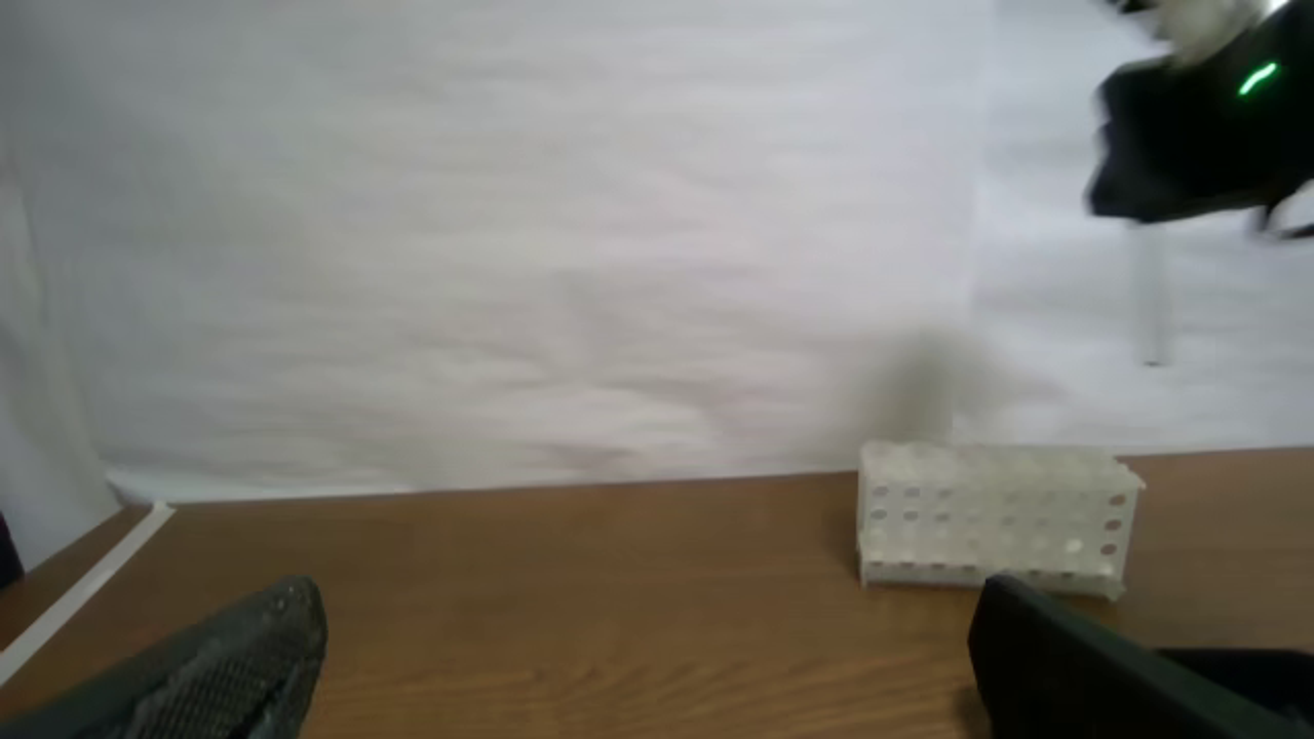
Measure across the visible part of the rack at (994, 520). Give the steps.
Actual size ~ 19.3 cm
Edges: (856, 508), (1133, 527)
Size in pixels = sqrt((1133 - 856)**2 + (527 - 508)**2) = 278 px
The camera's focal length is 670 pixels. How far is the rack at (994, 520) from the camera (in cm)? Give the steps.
Distance from the camera = focal length * actual size / size in pixels = 670 * 19.3 / 278 = 46.5 cm
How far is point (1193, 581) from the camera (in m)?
0.482
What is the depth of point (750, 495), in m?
0.647
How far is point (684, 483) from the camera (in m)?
0.680
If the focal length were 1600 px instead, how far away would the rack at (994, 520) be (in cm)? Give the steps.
Distance from the camera = focal length * actual size / size in pixels = 1600 * 19.3 / 278 = 111.1 cm
